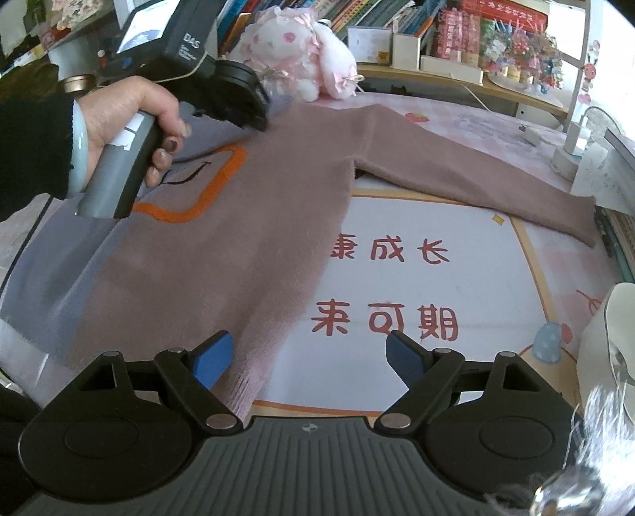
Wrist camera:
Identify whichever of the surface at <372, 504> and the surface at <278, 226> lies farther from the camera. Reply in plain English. The surface at <278, 226>, I'd say.
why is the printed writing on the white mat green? it isn't green, it's red
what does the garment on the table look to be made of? It looks like a soft, fuzzy knit fabric.
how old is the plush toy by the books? can't tell from the photo
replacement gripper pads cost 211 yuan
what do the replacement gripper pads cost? They cost 211 yuan.
